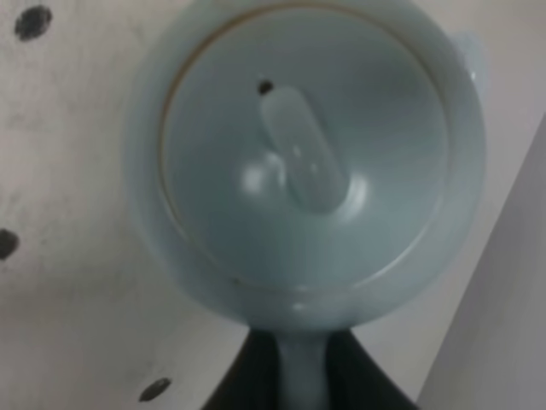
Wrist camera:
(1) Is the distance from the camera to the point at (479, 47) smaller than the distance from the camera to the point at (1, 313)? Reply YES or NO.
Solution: NO
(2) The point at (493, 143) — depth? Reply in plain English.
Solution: Estimated at 13.6 inches.
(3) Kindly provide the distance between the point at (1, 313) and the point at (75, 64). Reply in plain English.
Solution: It comes to 3.5 inches.
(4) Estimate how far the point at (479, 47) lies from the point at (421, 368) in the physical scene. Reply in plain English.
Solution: Around 10.3 inches, point to point.
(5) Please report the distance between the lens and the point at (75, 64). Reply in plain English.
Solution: Around 6.3 inches.
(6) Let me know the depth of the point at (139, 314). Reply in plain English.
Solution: It's 8.5 inches away.
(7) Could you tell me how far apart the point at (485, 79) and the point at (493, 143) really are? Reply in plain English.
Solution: ~2.2 inches
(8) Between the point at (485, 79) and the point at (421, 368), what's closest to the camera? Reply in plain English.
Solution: Going with the point at (485, 79).
